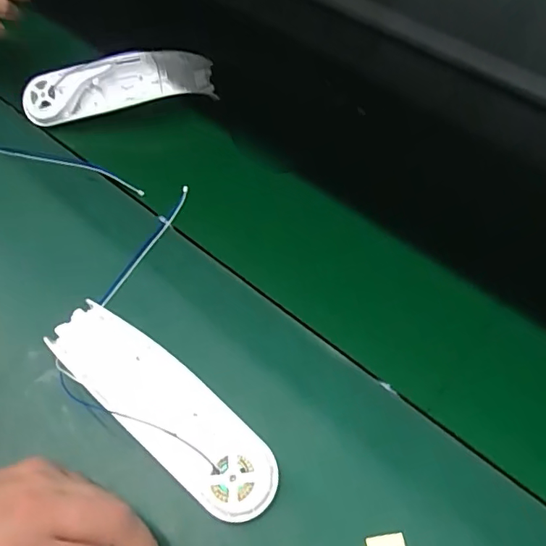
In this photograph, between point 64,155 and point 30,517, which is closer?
point 30,517

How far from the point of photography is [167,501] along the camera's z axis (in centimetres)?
32.1

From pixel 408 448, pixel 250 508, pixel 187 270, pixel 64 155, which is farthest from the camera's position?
pixel 64 155

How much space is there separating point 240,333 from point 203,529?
14.1cm

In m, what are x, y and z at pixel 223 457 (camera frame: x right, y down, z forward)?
(-0.031, 0.114, 0.310)

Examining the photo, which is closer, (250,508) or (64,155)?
(250,508)

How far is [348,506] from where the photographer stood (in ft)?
1.068

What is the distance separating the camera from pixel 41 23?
2.127 feet

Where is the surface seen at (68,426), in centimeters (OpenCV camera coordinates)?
(-14.4, 10.8, 35.2)

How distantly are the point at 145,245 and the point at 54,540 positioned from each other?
243mm

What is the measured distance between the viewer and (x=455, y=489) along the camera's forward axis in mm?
332

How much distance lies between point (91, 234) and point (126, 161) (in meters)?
0.180

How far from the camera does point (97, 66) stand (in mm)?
509

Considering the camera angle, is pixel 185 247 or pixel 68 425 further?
pixel 185 247

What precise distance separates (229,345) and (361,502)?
0.483 feet

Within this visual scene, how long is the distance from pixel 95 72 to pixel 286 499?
1.450 ft

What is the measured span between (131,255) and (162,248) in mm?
27

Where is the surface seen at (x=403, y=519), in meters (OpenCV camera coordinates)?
(0.084, 0.158, 0.322)

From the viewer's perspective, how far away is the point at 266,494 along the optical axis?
0.314 metres

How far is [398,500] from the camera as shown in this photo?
0.328 meters

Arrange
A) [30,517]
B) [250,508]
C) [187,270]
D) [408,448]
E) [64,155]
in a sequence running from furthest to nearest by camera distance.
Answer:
[64,155], [187,270], [408,448], [250,508], [30,517]

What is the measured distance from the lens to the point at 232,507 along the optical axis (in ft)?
1.009

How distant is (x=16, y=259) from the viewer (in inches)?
17.54
